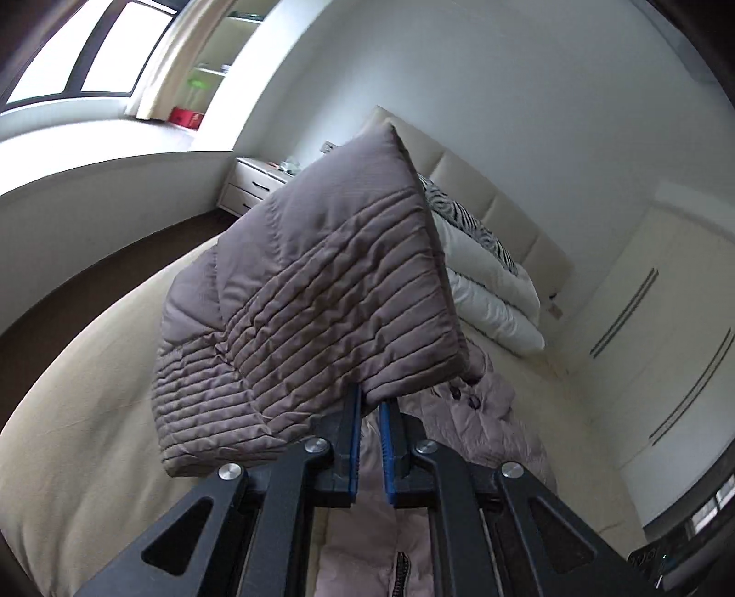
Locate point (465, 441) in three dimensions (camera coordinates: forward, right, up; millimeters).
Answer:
(371, 144, -182)

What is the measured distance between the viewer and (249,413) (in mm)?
130

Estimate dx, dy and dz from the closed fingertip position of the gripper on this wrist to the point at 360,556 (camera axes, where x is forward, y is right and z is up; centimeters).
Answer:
(5.0, -0.7, -17.3)

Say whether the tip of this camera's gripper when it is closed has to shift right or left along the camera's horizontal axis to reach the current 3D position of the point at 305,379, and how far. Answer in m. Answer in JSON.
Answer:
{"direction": "left", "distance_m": 0.027}

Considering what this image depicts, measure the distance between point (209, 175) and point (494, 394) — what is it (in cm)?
165.5

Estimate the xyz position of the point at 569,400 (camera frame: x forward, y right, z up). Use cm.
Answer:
(101.5, 92.6, -37.9)

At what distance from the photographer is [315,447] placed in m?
0.073

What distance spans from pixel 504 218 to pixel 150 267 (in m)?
2.022

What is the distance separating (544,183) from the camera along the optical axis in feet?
5.287

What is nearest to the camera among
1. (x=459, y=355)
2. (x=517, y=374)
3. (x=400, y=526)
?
(x=459, y=355)

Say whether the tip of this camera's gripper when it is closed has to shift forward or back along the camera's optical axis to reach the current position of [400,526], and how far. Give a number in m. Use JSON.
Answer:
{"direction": "forward", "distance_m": 0.094}

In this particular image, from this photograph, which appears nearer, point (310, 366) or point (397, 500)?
point (397, 500)

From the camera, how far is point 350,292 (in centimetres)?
11.1

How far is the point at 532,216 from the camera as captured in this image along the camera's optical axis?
5.742 feet

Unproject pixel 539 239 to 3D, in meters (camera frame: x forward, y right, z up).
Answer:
(1.718, 1.245, 0.573)

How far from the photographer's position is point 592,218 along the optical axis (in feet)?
5.520

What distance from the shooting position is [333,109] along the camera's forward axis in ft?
4.948

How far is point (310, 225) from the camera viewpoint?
0.117 m

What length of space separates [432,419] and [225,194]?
67.90 inches

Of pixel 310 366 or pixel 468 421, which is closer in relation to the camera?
pixel 310 366

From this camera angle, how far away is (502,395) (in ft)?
1.697

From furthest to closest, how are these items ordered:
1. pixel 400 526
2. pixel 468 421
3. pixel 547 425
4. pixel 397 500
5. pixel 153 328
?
pixel 547 425 > pixel 468 421 > pixel 153 328 > pixel 400 526 > pixel 397 500

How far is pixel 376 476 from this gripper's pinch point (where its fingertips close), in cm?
17.4

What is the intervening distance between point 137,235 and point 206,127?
34.88 inches

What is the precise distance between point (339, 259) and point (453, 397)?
41.8cm

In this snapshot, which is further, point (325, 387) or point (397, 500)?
point (325, 387)

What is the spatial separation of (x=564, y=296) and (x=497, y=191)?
1186mm
